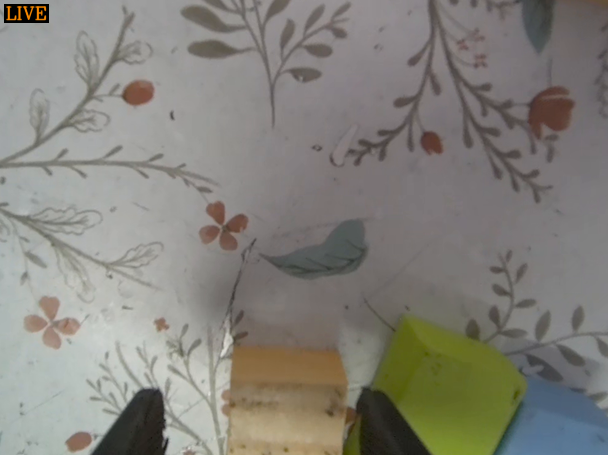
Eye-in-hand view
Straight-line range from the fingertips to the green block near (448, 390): 0.049 m.
